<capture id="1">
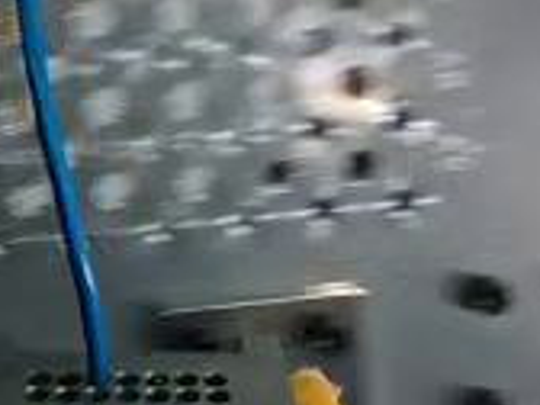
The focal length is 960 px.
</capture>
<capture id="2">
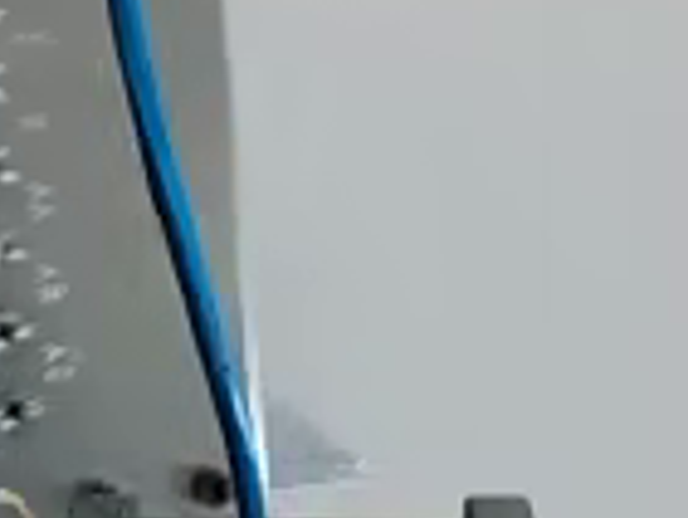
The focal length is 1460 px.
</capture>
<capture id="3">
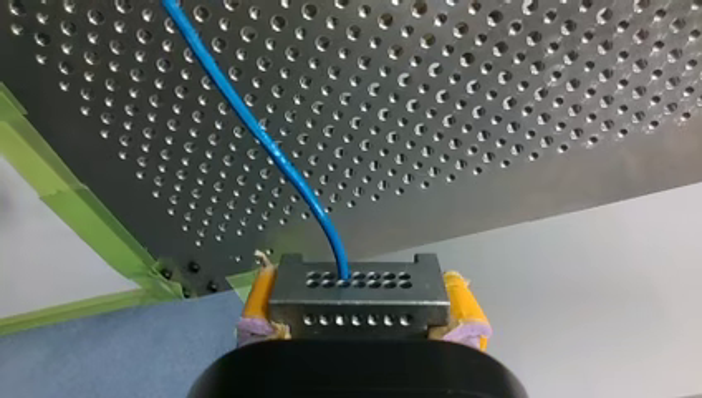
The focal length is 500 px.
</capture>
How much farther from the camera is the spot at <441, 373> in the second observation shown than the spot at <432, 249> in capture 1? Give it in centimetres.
15.2
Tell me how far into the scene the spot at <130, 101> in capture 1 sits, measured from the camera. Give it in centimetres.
22.4
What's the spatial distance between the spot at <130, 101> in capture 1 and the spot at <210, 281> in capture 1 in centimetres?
4.8
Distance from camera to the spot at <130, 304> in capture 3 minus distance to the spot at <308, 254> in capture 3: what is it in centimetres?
7.2
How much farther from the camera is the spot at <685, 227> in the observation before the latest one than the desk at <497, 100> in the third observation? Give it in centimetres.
9.1
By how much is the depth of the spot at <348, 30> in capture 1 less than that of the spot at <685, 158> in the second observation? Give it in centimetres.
18.4
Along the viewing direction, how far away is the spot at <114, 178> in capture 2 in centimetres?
36.5
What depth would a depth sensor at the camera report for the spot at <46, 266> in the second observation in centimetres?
36.0
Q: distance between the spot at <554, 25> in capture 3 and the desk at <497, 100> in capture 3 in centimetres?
5.5
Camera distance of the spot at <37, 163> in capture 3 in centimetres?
37.2
